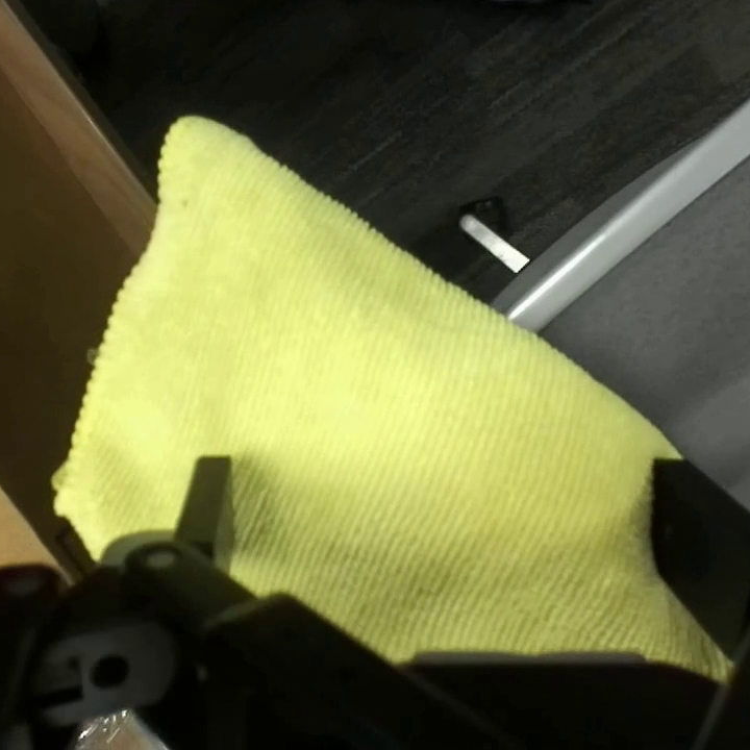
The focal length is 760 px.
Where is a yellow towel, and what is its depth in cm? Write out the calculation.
Pixel: (442, 467)
Edge pixels: (109, 323), (648, 510)
Size in pixels = √((648 − 109)² + (510 − 323)²) = 571 px
True size ≈ 11.6 cm
Distance = focal length × true size / size in pixels = 760 × 11.6 / 571 = 15.4 cm
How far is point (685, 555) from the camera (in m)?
0.14
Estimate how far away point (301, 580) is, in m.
0.15
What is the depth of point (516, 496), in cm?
14.7
